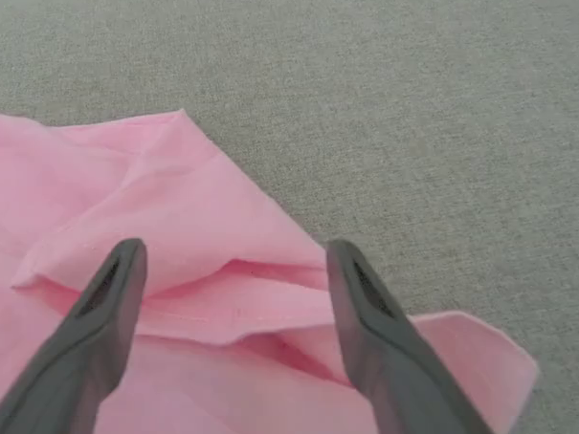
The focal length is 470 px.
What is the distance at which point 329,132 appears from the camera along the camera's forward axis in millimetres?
226

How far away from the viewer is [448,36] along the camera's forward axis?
27.7 cm

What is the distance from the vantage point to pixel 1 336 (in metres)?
0.136

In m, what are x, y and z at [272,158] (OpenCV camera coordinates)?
(-0.009, -0.027, 0.214)

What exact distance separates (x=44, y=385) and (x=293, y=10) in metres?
0.275

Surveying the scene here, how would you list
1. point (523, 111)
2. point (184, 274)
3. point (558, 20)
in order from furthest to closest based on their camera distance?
point (558, 20)
point (523, 111)
point (184, 274)

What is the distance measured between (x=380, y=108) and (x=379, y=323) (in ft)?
0.556

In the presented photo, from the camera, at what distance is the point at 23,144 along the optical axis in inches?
7.29

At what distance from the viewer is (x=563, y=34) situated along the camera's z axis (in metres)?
0.283

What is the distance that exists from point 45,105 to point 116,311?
192 millimetres

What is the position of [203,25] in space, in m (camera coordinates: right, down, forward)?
(-0.053, -0.118, 0.282)

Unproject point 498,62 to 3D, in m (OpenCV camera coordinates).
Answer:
(0.111, -0.083, 0.263)

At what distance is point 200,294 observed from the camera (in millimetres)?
149

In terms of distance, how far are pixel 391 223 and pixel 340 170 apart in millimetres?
33

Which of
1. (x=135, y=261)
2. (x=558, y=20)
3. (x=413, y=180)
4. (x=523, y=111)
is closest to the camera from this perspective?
(x=135, y=261)

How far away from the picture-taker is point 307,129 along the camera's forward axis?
0.226m

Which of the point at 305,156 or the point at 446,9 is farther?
the point at 446,9

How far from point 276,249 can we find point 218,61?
0.475 ft

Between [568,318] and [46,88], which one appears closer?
[568,318]

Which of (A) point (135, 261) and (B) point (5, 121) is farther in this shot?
(B) point (5, 121)

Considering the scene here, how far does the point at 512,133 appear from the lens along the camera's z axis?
23.1 cm

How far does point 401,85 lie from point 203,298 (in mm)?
160

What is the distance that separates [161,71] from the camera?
25.1 cm
